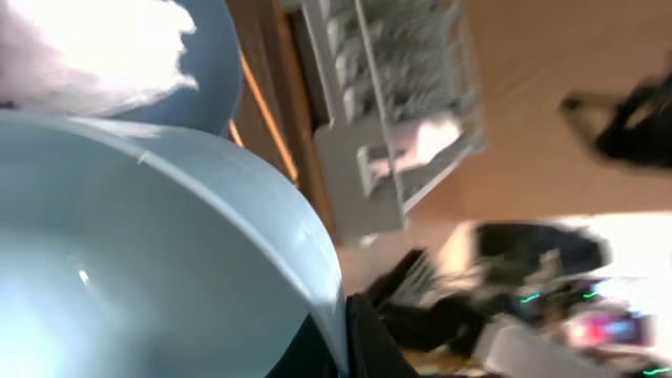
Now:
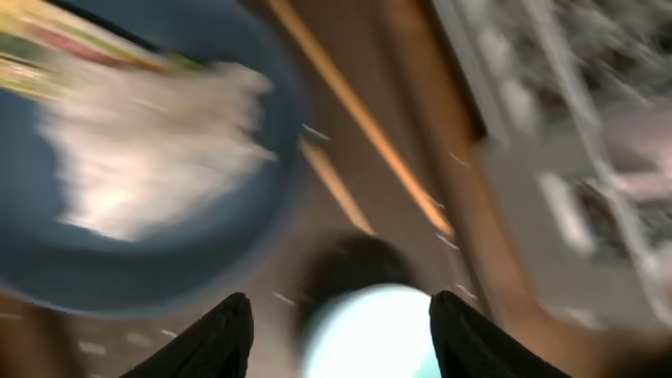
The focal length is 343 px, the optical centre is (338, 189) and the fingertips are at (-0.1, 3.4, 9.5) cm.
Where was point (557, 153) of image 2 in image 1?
[366, 135]
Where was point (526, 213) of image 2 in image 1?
[340, 172]
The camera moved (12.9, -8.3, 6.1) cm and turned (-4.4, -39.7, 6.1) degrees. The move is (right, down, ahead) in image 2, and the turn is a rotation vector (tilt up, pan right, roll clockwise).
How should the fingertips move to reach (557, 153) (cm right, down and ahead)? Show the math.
Same point in image 1: (366, 135)
Lens distortion: small
With the camera's turn undone = (366, 135) rotated by (4.4, 39.7, -6.1) degrees = (665, 59)
Disparity in x = 665 - 557 = 108 px
Pixels from centre = 665 - 338 = 327 px
Depth = (focal length · move right - pixels from centre · move ahead) / disparity = (343 · 12.9 - 327 · 6.1) / 108 = (4424.7 - 1994.7) / 108 = 2430 / 108 = 22.5 cm
Right of the camera = (x - centre x) · depth / focal length = (557 - 338) · 22.5 / 343 = 14.4 cm
Down from the camera = (y - centre y) · depth / focal length = (153 - 189) · 22.5 / 343 = -2.4 cm
Offset = (right, down, depth) - fingertips = (14.4, -2.4, 22.5) - (-0.1, 3.4, 9.5) = (14.5, -5.8, 13.0) cm
Between the fingers? no
